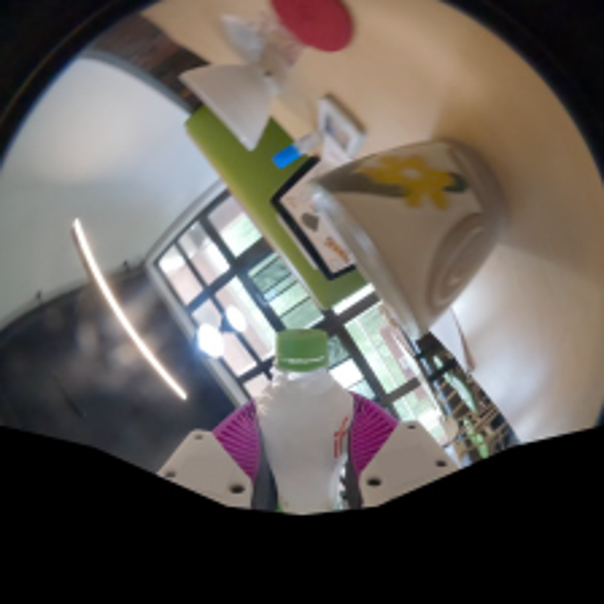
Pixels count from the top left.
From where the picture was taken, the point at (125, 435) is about five feet away.
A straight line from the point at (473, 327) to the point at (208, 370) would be twelve feet long.
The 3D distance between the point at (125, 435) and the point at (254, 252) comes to nine feet.
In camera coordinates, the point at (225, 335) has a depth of eleven feet.
